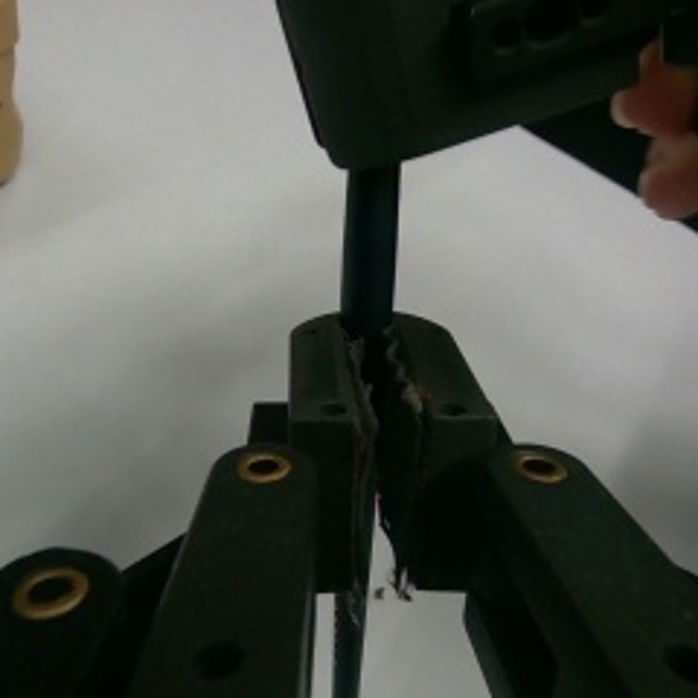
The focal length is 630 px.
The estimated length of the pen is 2.2 cm.
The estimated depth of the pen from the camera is 8.2 cm.
